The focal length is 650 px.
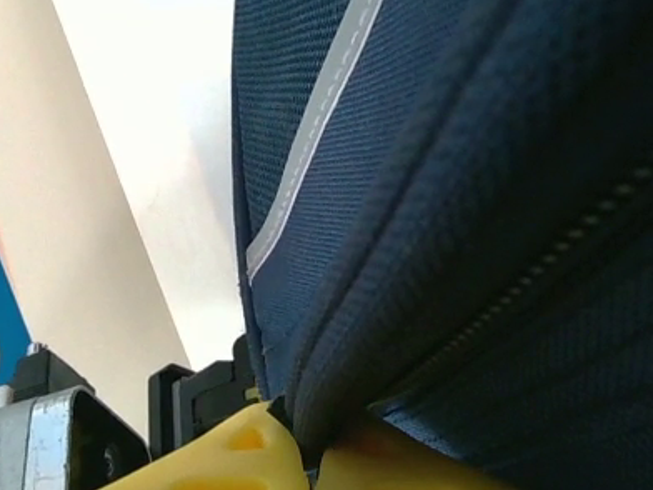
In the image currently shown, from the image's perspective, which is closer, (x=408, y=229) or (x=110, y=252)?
(x=408, y=229)

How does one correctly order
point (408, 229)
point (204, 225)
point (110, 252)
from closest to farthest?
1. point (408, 229)
2. point (204, 225)
3. point (110, 252)

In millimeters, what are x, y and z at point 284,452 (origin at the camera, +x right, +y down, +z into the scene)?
(-5, 24, 78)

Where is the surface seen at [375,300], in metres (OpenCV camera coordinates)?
(0.005, 0.006, 0.066)

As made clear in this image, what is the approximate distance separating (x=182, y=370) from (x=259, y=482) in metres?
0.153

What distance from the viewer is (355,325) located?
0.226ft

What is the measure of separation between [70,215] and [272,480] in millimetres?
700

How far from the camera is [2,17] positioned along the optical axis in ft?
2.285

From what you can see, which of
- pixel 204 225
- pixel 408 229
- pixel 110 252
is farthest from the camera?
pixel 110 252

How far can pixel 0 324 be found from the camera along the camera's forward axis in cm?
66.7

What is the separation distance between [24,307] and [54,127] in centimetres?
20.0

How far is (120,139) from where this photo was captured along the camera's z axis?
627mm

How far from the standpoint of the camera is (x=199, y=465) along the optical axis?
75mm

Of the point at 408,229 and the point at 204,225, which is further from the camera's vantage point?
the point at 204,225

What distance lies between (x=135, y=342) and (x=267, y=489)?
69.9 centimetres

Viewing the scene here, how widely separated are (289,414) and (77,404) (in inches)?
3.40

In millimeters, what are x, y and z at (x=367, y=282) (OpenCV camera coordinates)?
(4, 4, 66)

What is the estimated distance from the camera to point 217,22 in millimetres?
397

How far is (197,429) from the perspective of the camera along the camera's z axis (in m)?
0.191

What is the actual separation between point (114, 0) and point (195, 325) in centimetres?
30.4

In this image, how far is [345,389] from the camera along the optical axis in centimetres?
7.5

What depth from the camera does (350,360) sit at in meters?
0.072
